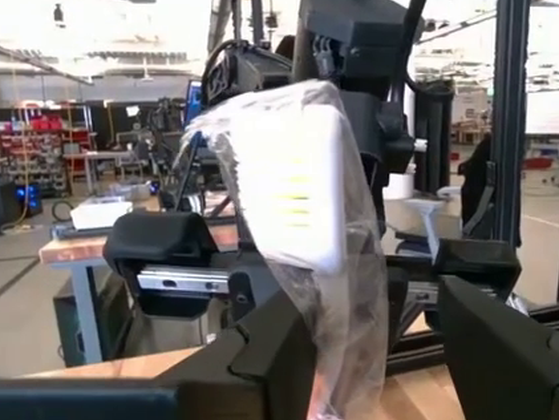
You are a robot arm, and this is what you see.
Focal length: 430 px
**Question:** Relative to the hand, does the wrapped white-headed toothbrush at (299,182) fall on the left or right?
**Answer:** left

